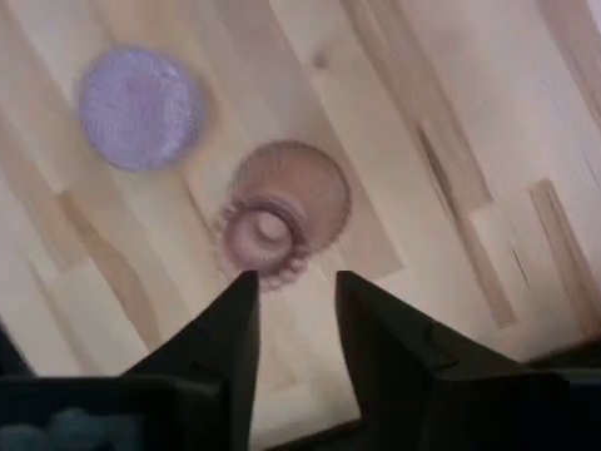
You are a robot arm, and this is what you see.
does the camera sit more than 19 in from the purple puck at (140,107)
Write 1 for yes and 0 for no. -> 0
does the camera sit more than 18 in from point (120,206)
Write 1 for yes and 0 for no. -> 0
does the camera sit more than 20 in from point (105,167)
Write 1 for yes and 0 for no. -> 0
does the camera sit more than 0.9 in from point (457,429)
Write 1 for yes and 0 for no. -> 1
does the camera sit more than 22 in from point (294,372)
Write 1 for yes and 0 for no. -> 0
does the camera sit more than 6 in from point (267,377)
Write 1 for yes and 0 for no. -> 1
